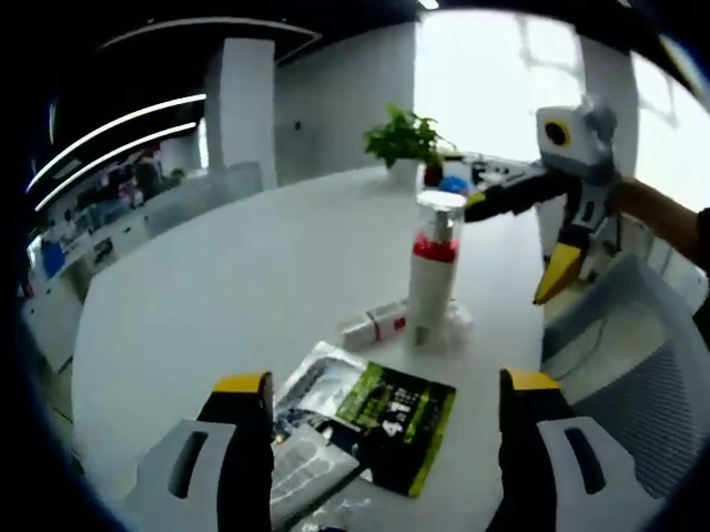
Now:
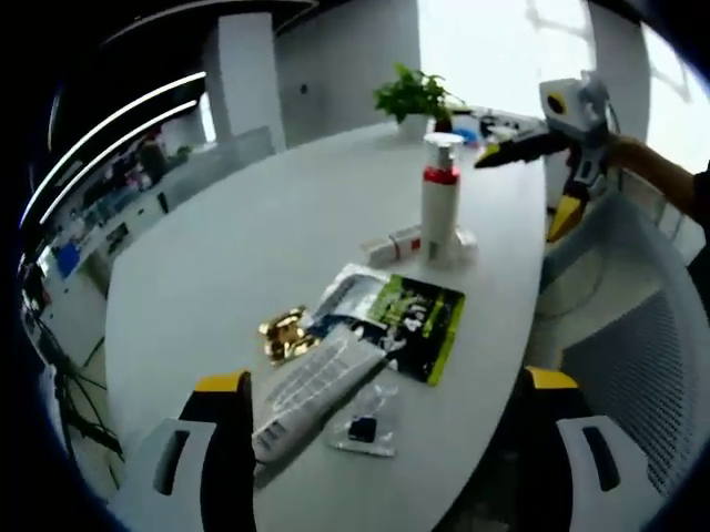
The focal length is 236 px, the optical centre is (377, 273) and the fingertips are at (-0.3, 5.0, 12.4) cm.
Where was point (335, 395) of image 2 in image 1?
[298, 504]
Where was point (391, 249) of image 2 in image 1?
[369, 330]
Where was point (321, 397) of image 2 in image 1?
[282, 505]
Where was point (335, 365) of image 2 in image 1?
[299, 474]
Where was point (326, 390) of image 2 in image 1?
[288, 499]
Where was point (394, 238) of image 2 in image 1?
[373, 317]
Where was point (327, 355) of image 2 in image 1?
[289, 460]
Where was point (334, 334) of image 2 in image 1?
[298, 432]
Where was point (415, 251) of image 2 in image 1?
[399, 330]
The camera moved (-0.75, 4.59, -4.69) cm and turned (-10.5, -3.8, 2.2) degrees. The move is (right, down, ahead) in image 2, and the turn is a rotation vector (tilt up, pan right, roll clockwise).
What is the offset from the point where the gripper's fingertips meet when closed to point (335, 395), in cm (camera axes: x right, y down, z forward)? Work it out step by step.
In image 1: (298, 504)
Lens distortion: too large to triangulate
Depth by eye ≈ 17.6 cm
Right of the camera ≈ -3.5 cm
Down from the camera ≈ 10.2 cm
From the fingertips = (right, down, depth) - fingertips = (-3.5, 10.2, 17.6) - (-0.3, 5.0, 12.4) = (-3.2, 5.2, 5.2) cm
Between the fingers? no
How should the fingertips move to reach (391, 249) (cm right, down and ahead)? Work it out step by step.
In image 1: (369, 330)
Lens distortion: small
Corrected for the turn = (369, 330) rotated by (10.5, 3.8, -2.2) degrees = (386, 286)
Parallax in y = 286 - 249 = 37 px
Pixels from centre = 286 - 273 = 13 px
Depth = (focal length * move down - pixels from centre * move ahead) / parallax = (236 * 4.59 - 13 * (-4.69)) / 37 = (1083.24 - (-60.97)) / 37 = 1144.21 / 37 = 30.9 cm
Right of the camera = (x - centre x) * depth / focal length = (391 - 377) * 30.9 / 236 = 1.8 cm
Down from the camera = (y - centre y) * depth / focal length = (249 - 273) * 30.9 / 236 = -3.1 cm
From the fingertips = (right, down, depth) - fingertips = (1.8, -3.1, 30.9) - (-0.3, 5.0, 12.4) = (2.1, -8.1, 18.5) cm
Between the fingers? no
